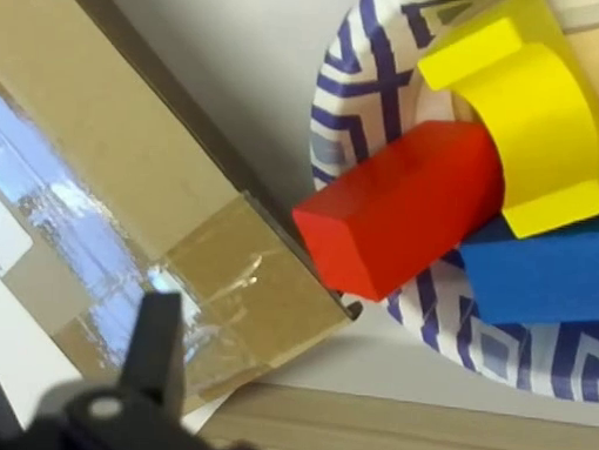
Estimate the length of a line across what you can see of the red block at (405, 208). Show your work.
Real size ≈ 3.8 cm
Opposite edges: (371, 156), (439, 259)
Apparent size = √((439 − 371)² + (259 − 156)²) = 123 px
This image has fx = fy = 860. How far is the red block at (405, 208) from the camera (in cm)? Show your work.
Depth = focal length × real size ÷ apparent size = 860 × 3.8 ÷ 123 = 26.6 cm
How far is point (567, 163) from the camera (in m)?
0.236
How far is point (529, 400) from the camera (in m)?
0.326
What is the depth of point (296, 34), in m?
0.303
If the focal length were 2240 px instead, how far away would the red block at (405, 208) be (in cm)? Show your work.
Depth = focal length × real size ÷ apparent size = 2240 × 3.8 ÷ 123 = 69.2 cm
